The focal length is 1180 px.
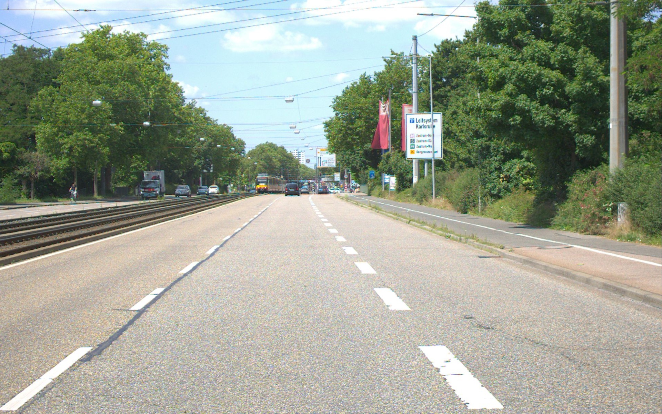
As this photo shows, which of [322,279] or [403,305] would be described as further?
[322,279]

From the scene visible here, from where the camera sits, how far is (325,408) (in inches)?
319

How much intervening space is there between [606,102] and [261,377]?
26.2m

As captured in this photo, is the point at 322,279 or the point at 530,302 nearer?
the point at 530,302

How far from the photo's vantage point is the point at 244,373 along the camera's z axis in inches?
370

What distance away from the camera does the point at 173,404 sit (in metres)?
8.12

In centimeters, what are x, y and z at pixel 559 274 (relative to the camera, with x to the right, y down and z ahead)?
(394, 122, 2017)

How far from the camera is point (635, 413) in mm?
7907

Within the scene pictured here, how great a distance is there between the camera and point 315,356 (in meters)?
10.4

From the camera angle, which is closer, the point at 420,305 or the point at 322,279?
the point at 420,305

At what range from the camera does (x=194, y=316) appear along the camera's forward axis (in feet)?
43.9

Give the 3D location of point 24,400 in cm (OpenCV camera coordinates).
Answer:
(-212, 137, 824)

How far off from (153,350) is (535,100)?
81.0 ft

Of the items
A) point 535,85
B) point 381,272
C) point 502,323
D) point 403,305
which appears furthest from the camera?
point 535,85

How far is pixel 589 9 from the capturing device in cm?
3427

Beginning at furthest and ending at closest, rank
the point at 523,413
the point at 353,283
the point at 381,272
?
1. the point at 381,272
2. the point at 353,283
3. the point at 523,413

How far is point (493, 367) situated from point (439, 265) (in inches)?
491

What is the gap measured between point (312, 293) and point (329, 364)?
6.04 metres

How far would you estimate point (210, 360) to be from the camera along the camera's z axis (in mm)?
10102

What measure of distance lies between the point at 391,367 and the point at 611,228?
67.4 feet

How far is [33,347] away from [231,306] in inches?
148

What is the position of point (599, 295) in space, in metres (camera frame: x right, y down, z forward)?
(3.72, 1.27, 16.22)

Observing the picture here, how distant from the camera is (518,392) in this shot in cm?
867
